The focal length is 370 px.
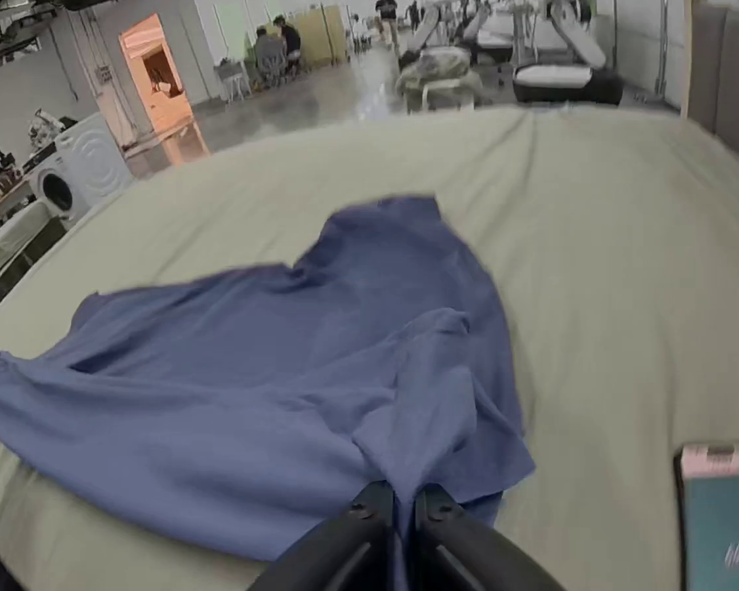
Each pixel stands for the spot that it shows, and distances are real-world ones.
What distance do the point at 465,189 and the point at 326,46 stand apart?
306.10 inches

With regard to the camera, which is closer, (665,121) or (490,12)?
(665,121)

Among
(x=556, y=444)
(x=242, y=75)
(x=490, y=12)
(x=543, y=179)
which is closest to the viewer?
(x=556, y=444)

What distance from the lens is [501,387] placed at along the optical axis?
0.842ft

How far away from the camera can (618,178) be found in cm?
48.6

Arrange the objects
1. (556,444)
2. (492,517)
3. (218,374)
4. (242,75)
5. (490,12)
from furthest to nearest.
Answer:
(242,75)
(490,12)
(218,374)
(556,444)
(492,517)

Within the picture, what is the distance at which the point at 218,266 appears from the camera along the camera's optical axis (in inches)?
20.23

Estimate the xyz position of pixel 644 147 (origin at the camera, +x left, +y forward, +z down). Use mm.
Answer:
(-525, 565, -306)

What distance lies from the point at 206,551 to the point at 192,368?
0.611 feet

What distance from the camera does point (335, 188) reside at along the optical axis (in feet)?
2.05

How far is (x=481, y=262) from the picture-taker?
0.39 m

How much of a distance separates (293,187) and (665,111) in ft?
10.26

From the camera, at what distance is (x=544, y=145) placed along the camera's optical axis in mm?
624

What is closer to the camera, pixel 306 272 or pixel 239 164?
pixel 306 272

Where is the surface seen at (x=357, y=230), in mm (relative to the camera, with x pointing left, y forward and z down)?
(15, 431, -75)

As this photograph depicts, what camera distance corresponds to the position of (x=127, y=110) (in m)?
6.32

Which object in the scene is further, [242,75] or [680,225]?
[242,75]

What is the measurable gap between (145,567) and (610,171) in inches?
30.48

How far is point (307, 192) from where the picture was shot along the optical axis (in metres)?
0.64

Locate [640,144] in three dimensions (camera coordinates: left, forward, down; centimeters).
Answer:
(-53.2, 58.1, -32.0)

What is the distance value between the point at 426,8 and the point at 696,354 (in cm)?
394.7

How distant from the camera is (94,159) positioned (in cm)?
229.8

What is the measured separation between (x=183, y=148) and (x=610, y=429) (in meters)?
5.17
